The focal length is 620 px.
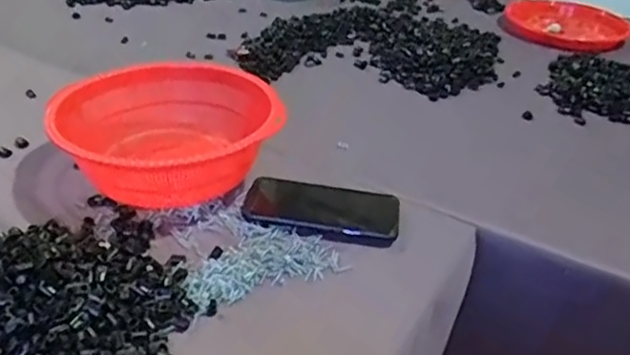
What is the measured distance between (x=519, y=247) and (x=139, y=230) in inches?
15.77

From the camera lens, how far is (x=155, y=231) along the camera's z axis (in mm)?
618

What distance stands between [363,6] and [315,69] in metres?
0.301

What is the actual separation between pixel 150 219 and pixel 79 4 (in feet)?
2.383

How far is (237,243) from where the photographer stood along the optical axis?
62.1 centimetres

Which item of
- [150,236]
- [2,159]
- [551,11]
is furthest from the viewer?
[551,11]

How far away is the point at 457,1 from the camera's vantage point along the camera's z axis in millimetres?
1378

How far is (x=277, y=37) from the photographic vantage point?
1.083m

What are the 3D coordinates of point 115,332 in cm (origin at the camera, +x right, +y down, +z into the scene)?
(-16.0, 12.5, 49.8)

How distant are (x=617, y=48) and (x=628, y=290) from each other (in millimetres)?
692

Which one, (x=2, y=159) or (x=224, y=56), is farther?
(x=224, y=56)

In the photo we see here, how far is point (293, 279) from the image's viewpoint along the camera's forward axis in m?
0.588

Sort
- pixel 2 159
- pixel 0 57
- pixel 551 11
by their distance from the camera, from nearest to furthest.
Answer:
pixel 2 159
pixel 0 57
pixel 551 11

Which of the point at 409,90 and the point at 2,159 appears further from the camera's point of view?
the point at 409,90

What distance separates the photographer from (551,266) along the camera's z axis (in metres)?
0.662

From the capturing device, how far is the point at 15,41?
1.046m

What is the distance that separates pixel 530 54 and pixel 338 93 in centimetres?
38.7

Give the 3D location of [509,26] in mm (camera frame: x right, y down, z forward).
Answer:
(393, -306, 1250)

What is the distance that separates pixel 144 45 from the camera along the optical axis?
3.500 feet

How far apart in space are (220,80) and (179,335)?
1.105 feet

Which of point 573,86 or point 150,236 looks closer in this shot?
point 150,236

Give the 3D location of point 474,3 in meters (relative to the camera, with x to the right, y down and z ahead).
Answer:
(0.365, -0.398, 1.412)

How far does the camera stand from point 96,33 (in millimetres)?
1098
